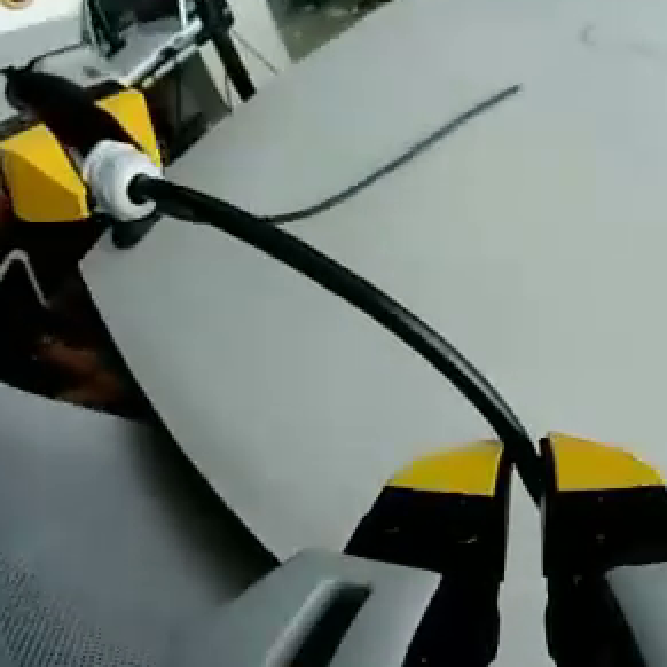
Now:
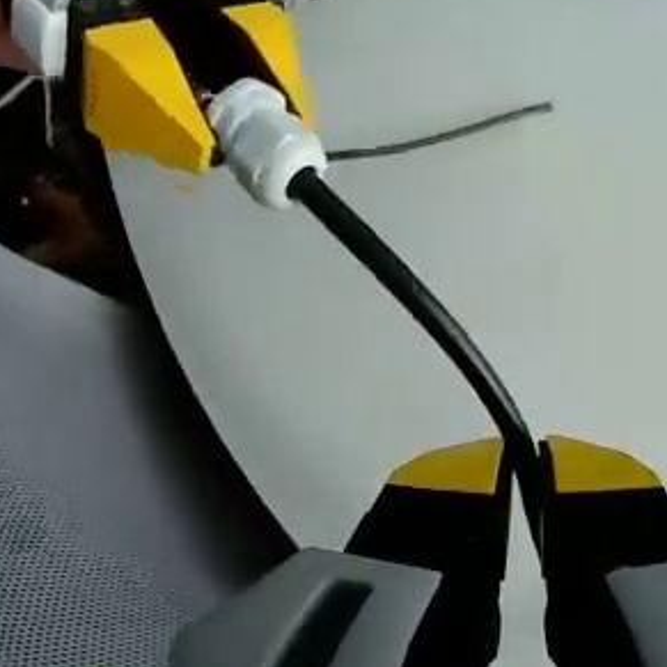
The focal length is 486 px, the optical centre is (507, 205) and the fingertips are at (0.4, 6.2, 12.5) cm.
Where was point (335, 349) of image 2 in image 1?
[316, 386]
